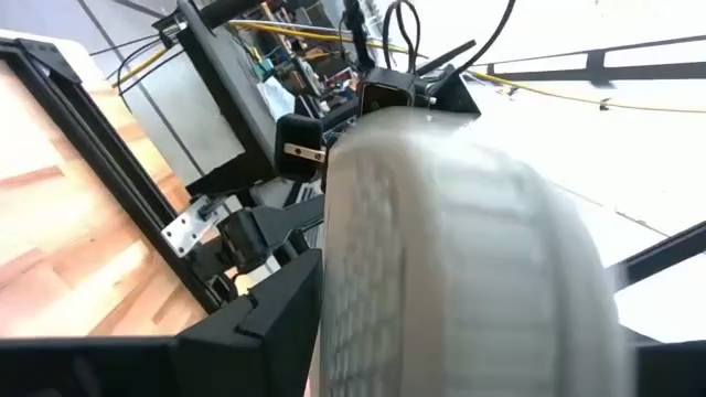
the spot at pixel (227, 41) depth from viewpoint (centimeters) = 92.5
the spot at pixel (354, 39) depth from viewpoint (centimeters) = 97.9
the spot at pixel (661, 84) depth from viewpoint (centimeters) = 128.7
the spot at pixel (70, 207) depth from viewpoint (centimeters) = 42.8
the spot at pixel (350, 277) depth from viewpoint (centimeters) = 8.6
